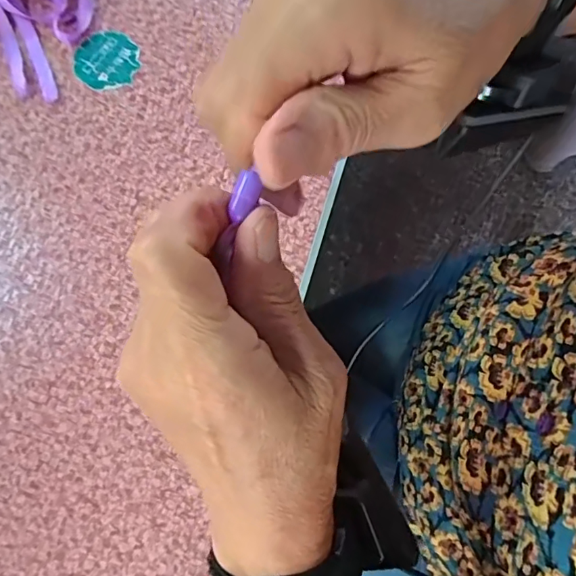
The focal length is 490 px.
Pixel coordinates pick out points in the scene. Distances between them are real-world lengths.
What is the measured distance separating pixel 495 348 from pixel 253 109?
246 mm

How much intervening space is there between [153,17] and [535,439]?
0.366 m

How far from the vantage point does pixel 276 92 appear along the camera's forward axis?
0.472 ft

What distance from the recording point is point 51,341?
1.001 ft

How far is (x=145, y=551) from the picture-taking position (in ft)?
0.920

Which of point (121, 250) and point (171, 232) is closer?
point (171, 232)

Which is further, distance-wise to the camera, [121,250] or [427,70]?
[121,250]

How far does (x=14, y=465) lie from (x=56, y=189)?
174 millimetres

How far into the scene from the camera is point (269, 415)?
148mm

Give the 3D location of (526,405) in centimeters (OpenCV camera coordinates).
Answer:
(13.1, 6.5, 26.9)

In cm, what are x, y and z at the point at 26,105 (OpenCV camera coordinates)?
(-18.0, -12.5, 33.8)

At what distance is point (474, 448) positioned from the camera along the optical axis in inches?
11.90

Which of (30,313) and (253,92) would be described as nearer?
(253,92)

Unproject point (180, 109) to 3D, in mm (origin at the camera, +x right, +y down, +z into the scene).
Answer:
(-74, -123, 339)

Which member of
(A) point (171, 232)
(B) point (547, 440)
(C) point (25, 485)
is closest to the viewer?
(A) point (171, 232)

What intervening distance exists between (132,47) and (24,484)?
0.968 feet

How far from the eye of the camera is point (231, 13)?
356mm

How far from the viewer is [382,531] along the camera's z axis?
21.8 centimetres

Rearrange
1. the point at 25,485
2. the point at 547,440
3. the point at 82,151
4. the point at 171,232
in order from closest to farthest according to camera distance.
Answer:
the point at 171,232
the point at 547,440
the point at 25,485
the point at 82,151

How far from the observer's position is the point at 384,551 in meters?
0.215

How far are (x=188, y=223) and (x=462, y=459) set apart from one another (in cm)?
25.2

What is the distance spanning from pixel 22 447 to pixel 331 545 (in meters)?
0.204

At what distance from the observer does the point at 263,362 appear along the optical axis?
0.148m
